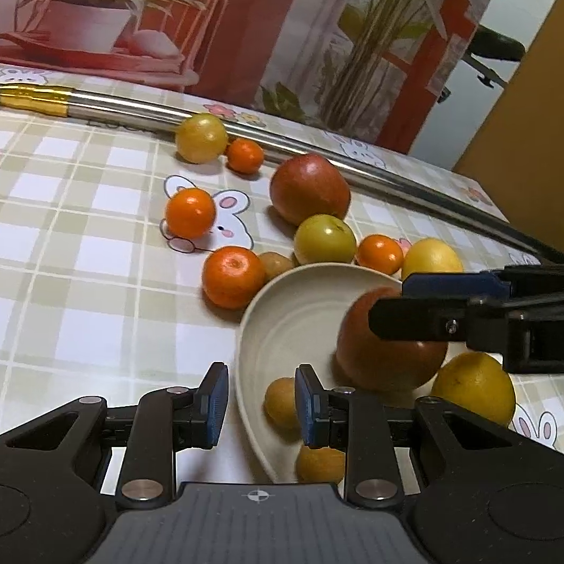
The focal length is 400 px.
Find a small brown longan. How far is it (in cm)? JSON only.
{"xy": [280, 406], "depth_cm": 19.1}
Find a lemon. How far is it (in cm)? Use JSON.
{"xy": [430, 255], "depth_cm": 29.7}
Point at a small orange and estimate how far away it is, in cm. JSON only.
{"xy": [233, 272], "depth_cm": 23.5}
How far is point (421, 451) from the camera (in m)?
0.083
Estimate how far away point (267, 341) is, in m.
0.232
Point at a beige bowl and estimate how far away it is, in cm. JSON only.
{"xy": [292, 322], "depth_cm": 25.0}
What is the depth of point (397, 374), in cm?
18.6
